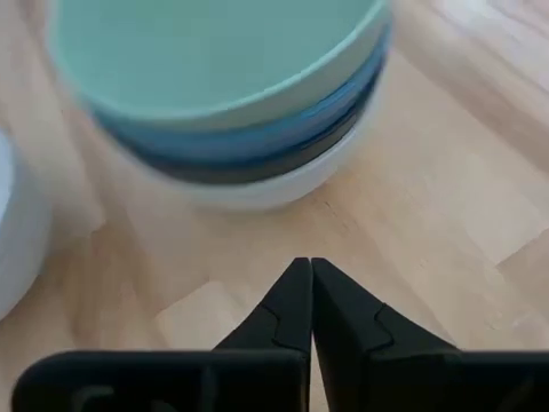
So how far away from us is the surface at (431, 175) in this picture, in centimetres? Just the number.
23.5
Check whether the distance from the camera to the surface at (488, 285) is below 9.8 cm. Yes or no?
no
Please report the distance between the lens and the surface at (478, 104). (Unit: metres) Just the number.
0.253
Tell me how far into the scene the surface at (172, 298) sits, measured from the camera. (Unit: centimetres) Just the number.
22.7
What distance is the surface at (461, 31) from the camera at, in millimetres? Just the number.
286
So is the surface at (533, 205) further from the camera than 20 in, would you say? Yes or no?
no
